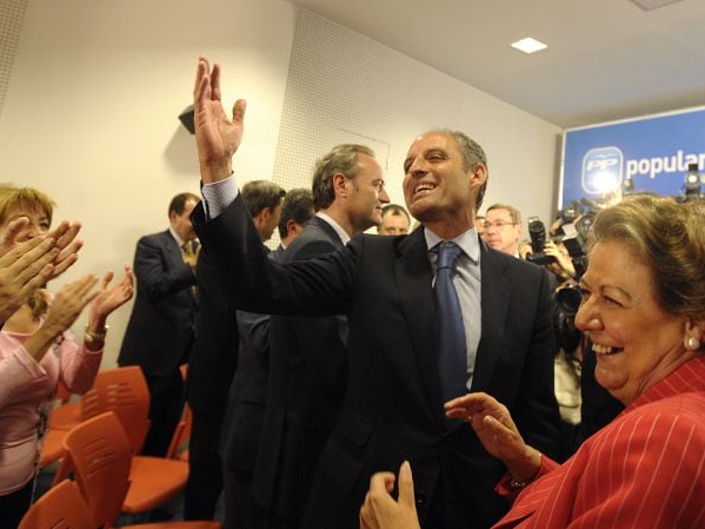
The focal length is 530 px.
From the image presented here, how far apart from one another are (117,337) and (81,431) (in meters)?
2.53

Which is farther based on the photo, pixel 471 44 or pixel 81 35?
pixel 471 44

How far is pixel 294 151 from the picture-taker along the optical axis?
5002 mm

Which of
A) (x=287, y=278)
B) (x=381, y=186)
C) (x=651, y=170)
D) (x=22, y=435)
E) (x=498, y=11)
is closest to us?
(x=287, y=278)

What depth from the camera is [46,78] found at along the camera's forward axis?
390cm

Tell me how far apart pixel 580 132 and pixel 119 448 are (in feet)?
22.3

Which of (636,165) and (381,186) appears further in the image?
(636,165)

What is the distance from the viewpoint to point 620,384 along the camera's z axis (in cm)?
106

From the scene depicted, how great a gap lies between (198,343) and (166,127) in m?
2.18

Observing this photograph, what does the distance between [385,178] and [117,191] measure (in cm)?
268

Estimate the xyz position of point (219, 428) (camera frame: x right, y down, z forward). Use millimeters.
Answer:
(-761, 934, 2998)

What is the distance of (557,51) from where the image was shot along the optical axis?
5279 millimetres

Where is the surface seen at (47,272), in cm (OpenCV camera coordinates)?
(-79, 2, 136)

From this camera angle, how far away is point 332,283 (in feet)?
4.97

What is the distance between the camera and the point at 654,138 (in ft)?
20.5

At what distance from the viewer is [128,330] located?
3.88 meters

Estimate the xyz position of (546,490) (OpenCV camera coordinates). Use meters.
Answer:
(0.37, 0.44, 1.03)

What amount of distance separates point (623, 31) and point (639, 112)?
7.32 feet

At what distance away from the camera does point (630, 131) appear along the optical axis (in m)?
6.47

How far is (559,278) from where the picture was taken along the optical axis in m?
3.26

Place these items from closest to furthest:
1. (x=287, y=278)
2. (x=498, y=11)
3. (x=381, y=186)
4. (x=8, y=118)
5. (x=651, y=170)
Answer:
(x=287, y=278)
(x=381, y=186)
(x=8, y=118)
(x=498, y=11)
(x=651, y=170)

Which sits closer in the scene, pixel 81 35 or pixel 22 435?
pixel 22 435

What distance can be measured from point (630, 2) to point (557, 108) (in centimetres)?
256
